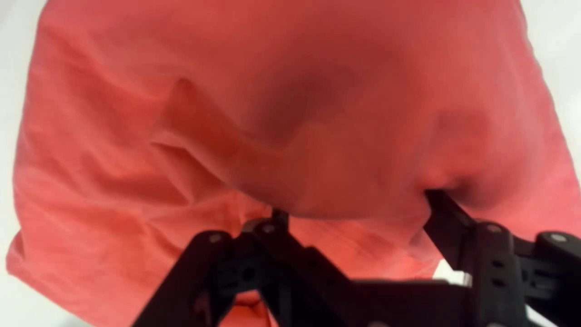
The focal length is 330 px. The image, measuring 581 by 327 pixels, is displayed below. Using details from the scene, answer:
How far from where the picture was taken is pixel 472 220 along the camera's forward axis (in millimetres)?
130

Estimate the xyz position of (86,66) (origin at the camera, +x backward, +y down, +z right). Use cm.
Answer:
(-16.1, -4.7, -9.9)

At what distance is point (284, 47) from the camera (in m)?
0.142

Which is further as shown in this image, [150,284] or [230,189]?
[150,284]

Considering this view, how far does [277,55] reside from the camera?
14.3 cm

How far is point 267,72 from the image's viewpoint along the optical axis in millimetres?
145

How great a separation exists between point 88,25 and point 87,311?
0.182 metres

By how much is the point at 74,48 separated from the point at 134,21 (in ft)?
0.121

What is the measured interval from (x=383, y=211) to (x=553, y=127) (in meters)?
0.088

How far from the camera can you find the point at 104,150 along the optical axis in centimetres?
17.2

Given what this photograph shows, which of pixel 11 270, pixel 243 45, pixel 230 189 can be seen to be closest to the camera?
pixel 243 45

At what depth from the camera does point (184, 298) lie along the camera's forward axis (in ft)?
0.286

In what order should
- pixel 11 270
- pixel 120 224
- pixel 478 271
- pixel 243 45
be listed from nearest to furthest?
pixel 478 271, pixel 243 45, pixel 120 224, pixel 11 270

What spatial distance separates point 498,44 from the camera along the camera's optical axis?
0.135 metres

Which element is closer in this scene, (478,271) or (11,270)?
(478,271)

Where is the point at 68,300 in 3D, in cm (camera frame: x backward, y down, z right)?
(-21.9, 8.9, -14.7)

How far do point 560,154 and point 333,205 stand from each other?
11.0 centimetres

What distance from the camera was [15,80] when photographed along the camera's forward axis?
0.651ft

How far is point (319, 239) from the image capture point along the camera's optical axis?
0.570ft

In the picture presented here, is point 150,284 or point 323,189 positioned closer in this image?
point 323,189

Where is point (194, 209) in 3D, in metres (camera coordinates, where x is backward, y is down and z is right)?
(-0.180, 0.024, -0.053)

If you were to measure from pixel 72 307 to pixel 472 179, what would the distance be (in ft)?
0.835

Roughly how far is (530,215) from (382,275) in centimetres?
7.7
